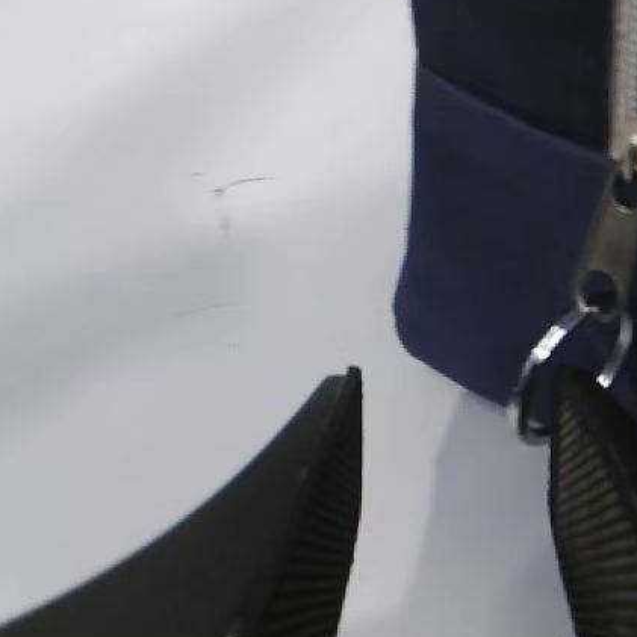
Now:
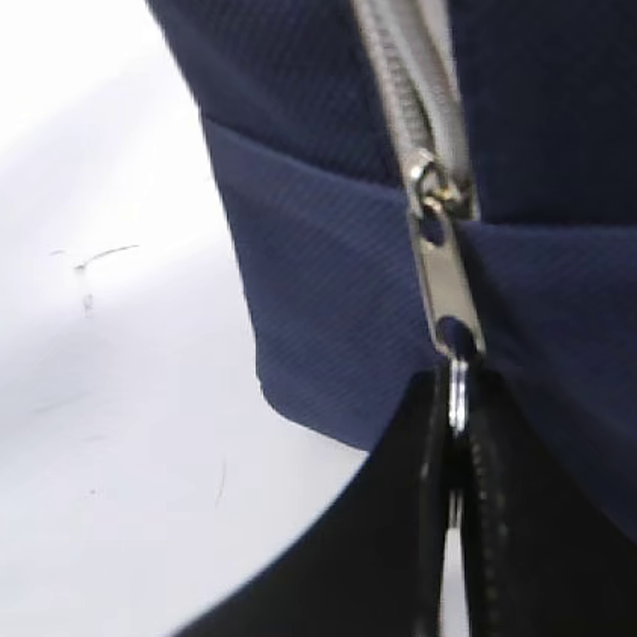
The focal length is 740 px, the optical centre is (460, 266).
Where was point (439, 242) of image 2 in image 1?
[632, 205]
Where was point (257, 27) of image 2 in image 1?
out of view
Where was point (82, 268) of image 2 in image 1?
[220, 192]
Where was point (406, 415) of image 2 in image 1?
on the gripper
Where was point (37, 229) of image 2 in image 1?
[179, 150]
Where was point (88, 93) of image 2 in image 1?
[228, 30]
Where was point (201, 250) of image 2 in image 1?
[331, 191]
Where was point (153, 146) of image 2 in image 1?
[288, 88]
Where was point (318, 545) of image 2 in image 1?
on the gripper
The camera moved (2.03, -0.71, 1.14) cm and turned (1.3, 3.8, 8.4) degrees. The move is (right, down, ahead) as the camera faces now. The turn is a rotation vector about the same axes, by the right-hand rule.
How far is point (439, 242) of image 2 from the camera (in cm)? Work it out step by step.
In image 1: (632, 205)
Lens distortion: small
Without the rotation = (632, 205) rotated by (-1.3, -3.8, -8.4) degrees = (572, 202)
Parallax in x = 572 - 439 = 133 px
Pixels from centre = 572 - 460 = 112 px
Depth = (focal length × move right - pixels from centre × move ahead) / parallax = (740 × 2.03 - 112 × 1.14) / 133 = (1502.2 - 127.68) / 133 = 1374.52 / 133 = 10.3 cm
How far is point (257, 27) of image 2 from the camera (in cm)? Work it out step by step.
In image 1: out of view, so can't triangulate
Depth by eye ≈ 9.3 cm
